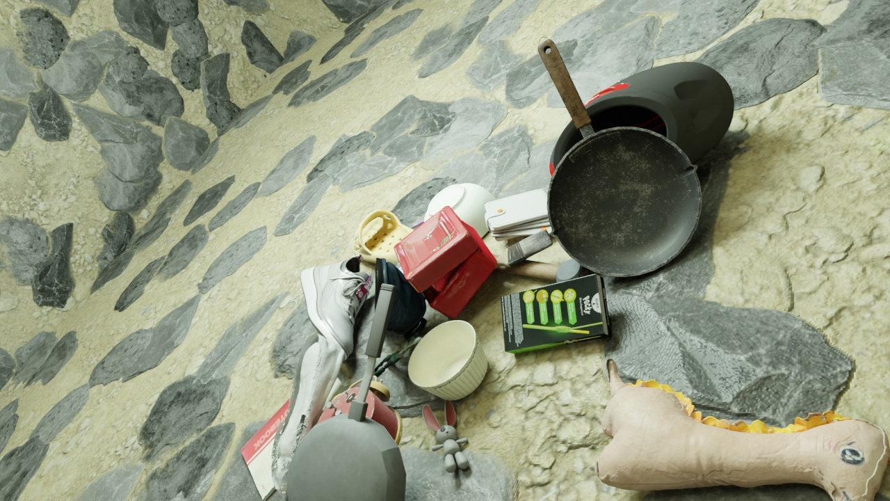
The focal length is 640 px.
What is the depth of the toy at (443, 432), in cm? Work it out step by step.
Opposite edges: (446, 400), (462, 470)
Actual size across the line of sight ≈ 9.6 cm
Size in the image = √((462 − 446)² + (470 − 400)²) = 72 px
Depth = focal length × actual size ÷ size in the image = 640 × 9.6 ÷ 72 = 85.3 cm
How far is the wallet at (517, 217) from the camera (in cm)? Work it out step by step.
Opposite edges: (485, 222), (547, 208)
Actual size across the line of sight ≈ 10.8 cm
Size in the image = √((547 − 485)² + (222 − 208)²) = 64 px
Depth = focal length × actual size ÷ size in the image = 640 × 10.8 ÷ 64 = 108.0 cm
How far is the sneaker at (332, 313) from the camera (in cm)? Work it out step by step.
Opposite edges: (346, 259), (346, 357)
Actual size across the line of sight ≈ 18.3 cm
Size in the image = 357 − 259 = 98 px
Depth = focal length × actual size ÷ size in the image = 640 × 18.3 ÷ 98 = 119.5 cm
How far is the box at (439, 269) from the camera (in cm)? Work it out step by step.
Opposite edges: (412, 231), (472, 298)
Actual size across the line of sight ≈ 14.7 cm
Size in the image = √((472 − 412)² + (298 − 231)²) = 90 px
Depth = focal length × actual size ÷ size in the image = 640 × 14.7 ÷ 90 = 104.5 cm
